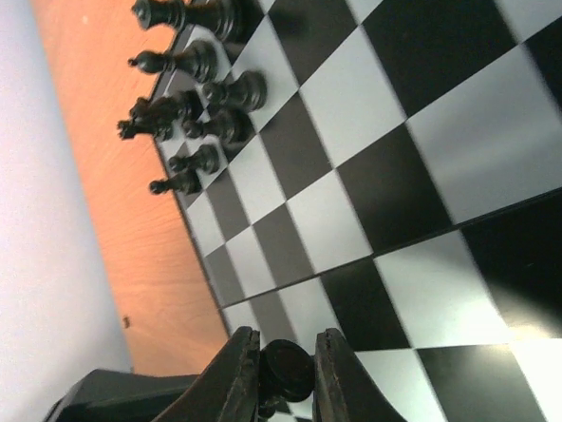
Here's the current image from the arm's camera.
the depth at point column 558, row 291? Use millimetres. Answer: 83mm
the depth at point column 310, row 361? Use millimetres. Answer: 92mm
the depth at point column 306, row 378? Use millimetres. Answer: 87mm
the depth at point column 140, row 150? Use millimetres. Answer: 316mm
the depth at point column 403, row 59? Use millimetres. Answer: 99mm
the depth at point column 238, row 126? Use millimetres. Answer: 164mm
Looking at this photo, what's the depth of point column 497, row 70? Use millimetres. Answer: 83mm
